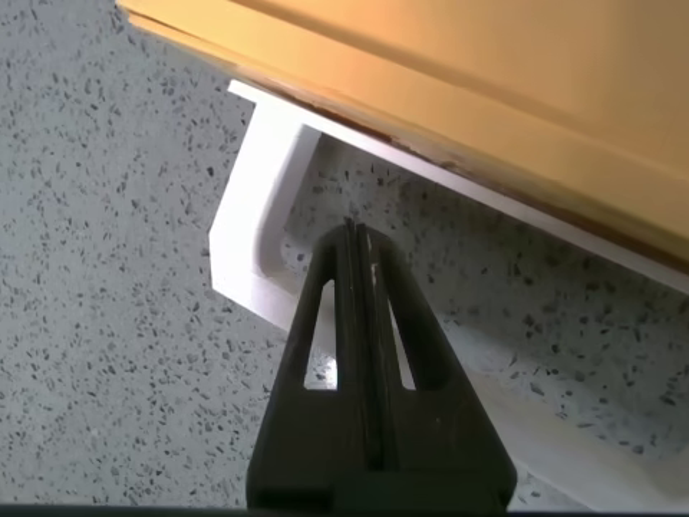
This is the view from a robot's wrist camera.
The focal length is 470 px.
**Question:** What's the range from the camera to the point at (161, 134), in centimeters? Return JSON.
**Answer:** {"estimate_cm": 18.0}

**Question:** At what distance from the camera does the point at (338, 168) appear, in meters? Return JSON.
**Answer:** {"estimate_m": 0.161}

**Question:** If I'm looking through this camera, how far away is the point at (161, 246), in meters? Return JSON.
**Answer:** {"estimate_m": 0.185}

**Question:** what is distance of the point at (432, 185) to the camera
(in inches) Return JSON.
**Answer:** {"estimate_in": 6.0}

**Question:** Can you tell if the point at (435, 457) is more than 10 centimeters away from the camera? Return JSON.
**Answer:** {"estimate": false}

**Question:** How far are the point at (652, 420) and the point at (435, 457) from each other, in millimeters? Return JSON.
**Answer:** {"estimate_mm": 110}

